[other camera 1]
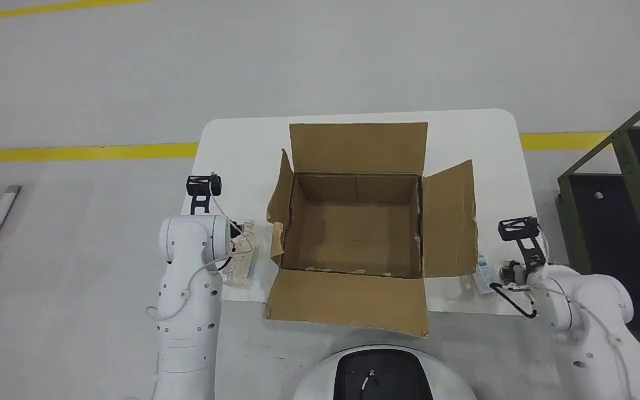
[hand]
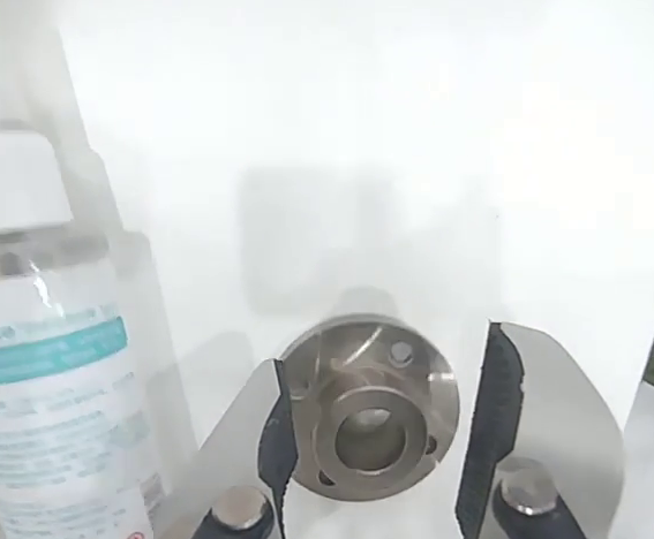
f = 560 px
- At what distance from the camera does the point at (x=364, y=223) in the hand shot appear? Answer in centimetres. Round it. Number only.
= 15
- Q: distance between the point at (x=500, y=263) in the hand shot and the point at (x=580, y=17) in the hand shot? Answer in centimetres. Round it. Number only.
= 7
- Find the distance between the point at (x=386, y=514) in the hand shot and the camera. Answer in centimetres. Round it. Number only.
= 17
